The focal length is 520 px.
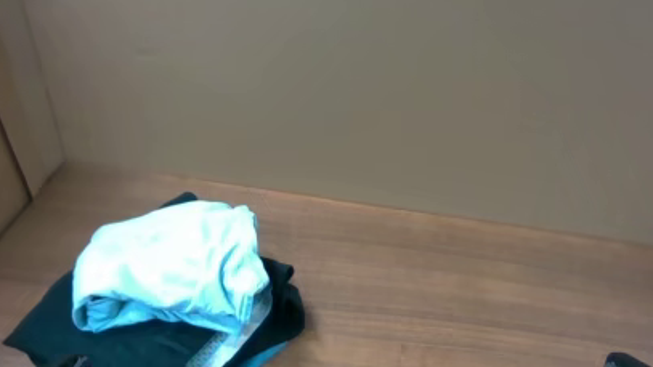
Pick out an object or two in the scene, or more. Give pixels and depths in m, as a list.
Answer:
- plain beige wall [480,50]: 0.714 m
- shirt [170,266]: 0.594 m

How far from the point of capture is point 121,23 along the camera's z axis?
0.775m

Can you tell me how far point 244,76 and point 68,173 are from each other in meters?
0.398

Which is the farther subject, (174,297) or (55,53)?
(55,53)

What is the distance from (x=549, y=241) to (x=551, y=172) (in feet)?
0.456

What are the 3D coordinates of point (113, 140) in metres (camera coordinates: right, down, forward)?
(-0.371, -0.075, 0.925)

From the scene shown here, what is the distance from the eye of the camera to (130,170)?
37.98 inches

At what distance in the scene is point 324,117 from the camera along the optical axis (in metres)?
0.826

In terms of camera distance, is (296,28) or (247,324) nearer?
(247,324)

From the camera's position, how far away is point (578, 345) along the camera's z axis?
73.5 cm

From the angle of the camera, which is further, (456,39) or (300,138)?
(300,138)

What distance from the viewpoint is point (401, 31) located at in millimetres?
713

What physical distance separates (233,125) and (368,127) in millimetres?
221

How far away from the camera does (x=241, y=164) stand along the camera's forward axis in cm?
91.7

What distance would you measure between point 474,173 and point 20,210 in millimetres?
747

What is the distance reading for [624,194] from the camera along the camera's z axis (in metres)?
0.834

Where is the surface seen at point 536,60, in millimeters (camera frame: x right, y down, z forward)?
(291, -171, 710)

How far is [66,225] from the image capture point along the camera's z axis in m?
0.855
